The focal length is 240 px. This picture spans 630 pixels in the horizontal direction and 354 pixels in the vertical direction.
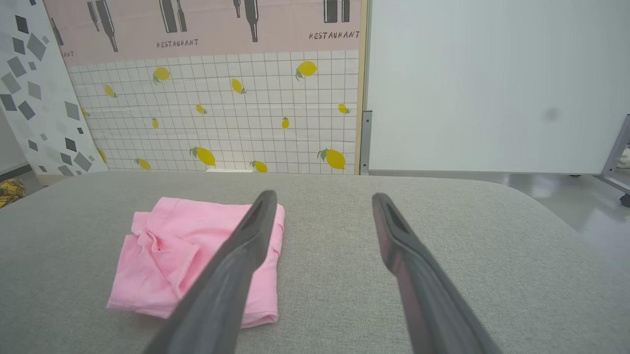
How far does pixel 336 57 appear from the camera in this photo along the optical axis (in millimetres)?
856

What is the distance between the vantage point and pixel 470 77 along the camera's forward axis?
0.935m

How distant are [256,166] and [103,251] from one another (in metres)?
0.784

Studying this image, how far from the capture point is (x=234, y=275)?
7.2 cm

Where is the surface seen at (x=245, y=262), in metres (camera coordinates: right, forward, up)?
(-0.022, 0.078, -0.028)

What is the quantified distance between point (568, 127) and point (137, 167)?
192.6cm

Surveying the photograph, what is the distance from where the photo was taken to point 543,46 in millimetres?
857

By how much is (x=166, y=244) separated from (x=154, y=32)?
991mm

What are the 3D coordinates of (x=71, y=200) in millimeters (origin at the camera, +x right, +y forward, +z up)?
(-469, 450, -49)

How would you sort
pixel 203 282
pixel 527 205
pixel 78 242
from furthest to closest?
pixel 527 205 > pixel 78 242 > pixel 203 282

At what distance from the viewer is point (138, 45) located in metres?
0.924

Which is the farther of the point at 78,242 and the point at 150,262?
the point at 78,242

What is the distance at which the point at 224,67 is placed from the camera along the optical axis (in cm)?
92.0

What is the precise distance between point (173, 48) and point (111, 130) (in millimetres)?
526

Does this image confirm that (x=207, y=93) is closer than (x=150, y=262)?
No

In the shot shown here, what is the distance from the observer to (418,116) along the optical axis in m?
1.023

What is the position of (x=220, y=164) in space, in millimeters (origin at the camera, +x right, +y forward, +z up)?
(-434, 1110, 49)

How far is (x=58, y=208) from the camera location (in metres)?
0.425

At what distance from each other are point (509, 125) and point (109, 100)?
5.619 ft

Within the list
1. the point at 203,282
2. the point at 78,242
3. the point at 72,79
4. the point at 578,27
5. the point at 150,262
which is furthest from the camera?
the point at 72,79

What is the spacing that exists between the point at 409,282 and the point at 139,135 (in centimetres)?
134.5

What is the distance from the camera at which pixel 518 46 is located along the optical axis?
868 mm
